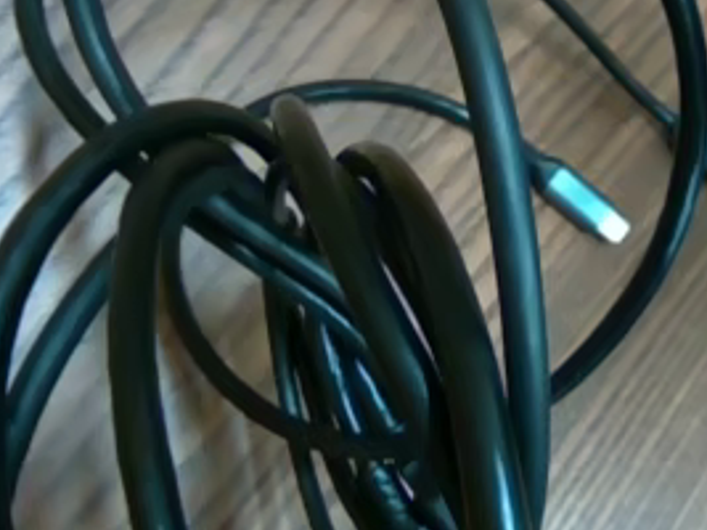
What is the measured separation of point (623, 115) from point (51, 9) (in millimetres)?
157

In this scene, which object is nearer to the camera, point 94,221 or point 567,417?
point 94,221

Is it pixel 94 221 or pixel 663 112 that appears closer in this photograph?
pixel 94 221

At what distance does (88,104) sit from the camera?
0.214 m

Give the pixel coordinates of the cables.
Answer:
(263,372)

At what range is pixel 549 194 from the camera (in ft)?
0.809

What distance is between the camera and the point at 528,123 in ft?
0.830

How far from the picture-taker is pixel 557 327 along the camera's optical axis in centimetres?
24.2

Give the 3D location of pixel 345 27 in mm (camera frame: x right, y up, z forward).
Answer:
(-1, 63, 243)

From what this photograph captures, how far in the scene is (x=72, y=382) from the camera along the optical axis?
0.206 meters

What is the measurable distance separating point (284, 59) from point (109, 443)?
10.4 centimetres

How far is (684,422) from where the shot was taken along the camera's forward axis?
0.812 feet

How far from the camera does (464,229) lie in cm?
24.0

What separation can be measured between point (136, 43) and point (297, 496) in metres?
0.115

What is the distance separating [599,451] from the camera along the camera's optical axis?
0.778ft

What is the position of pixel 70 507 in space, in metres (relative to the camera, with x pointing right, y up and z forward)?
(-0.060, -0.053, 0.200)

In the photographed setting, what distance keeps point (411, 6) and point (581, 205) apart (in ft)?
0.239

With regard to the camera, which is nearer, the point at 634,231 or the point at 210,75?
the point at 210,75
